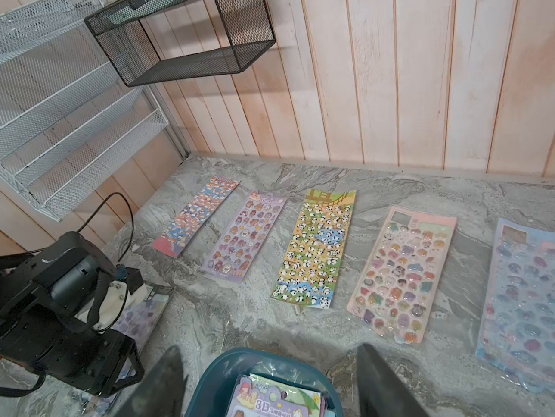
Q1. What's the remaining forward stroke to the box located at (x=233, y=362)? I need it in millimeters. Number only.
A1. 167

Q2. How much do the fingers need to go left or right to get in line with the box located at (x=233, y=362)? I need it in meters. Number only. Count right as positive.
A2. -0.049

